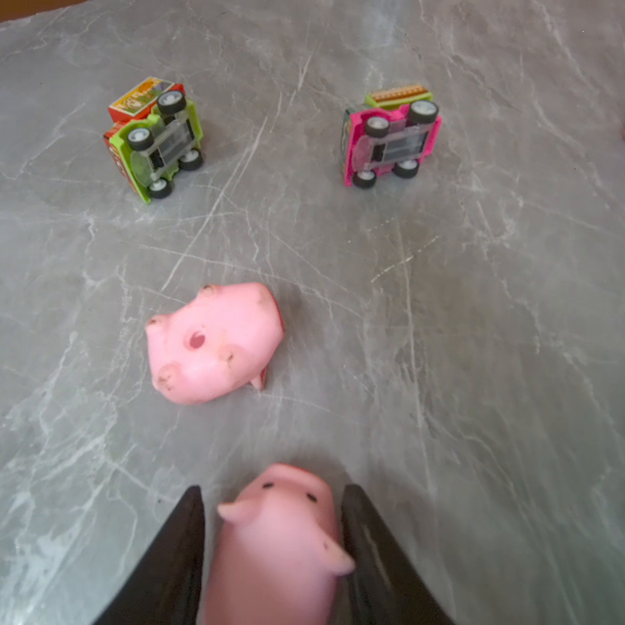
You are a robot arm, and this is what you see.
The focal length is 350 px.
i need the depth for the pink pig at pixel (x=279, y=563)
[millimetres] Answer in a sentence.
The camera is separated from the pink pig at pixel (x=279, y=563) by 78 millimetres.

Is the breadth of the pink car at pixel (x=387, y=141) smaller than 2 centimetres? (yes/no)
no

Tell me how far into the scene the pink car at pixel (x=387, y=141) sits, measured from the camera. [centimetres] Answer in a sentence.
The pink car at pixel (x=387, y=141) lies at roughly 15.9 centimetres from the camera.

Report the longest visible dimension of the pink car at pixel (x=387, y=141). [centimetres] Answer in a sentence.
Measured along its longest side, the pink car at pixel (x=387, y=141) is about 4.6 centimetres.

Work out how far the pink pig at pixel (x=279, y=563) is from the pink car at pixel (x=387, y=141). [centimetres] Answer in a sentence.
The distance of the pink pig at pixel (x=279, y=563) from the pink car at pixel (x=387, y=141) is about 15.5 centimetres.

